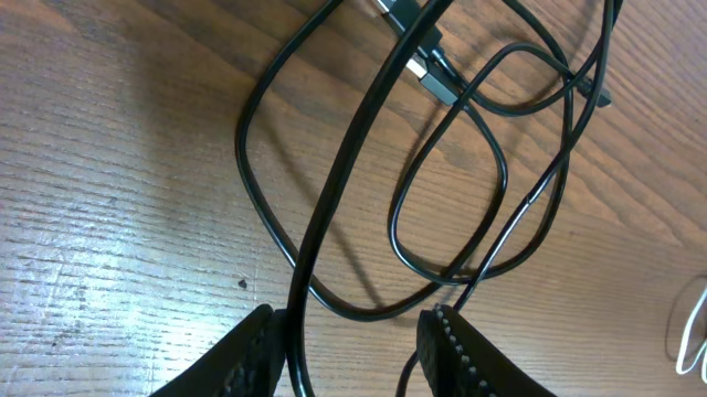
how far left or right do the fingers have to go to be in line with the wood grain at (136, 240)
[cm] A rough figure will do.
Left 8 cm.

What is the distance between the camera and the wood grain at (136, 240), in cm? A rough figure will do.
14 cm.

